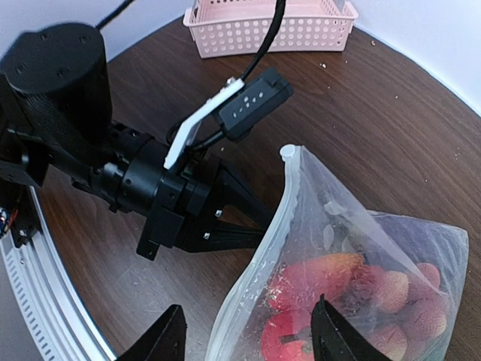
Determine if the end effector, advanced 90 centimeters along its pointing direction, would still be short of the pink basket @ column 226, row 26. (Y/N) N
Left or right of the claw is the pink basket @ column 226, row 26? Left
Say whether I should move up or down, in my camera's view, to point at the pink basket @ column 226, row 26. Up
